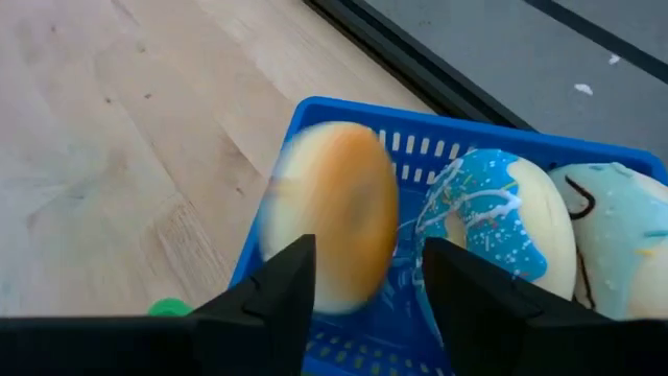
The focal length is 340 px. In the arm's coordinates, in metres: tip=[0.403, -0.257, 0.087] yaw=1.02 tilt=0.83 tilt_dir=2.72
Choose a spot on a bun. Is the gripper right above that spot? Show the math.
Bun: at (332, 214)
Going straight down, the gripper lands at: (373, 272)
Offset right in the picture ≈ -0.013 m
Offset up in the picture ≈ 0.015 m
Picture right, in the arm's axes = (cos(yaw), sin(yaw)) = (cos(1.02), sin(1.02)) = (0.523, 0.852)
Picture up, in the arm's axes = (-sin(yaw), cos(yaw)) = (-0.852, 0.523)
Move = offset right · picture right + offset up · picture up = -0.013 · (0.523, 0.852) + 0.015 · (-0.852, 0.523) = (-0.020, -0.003) m
Goal = tip + move = (0.403, -0.257) + (-0.020, -0.003) = (0.383, -0.260) m
Length of the move = √((-0.020)² + (-0.003)²) = 0.02022 m
Lined up (within 0.02 m)? 0.02022 ≥ 0.02, so no
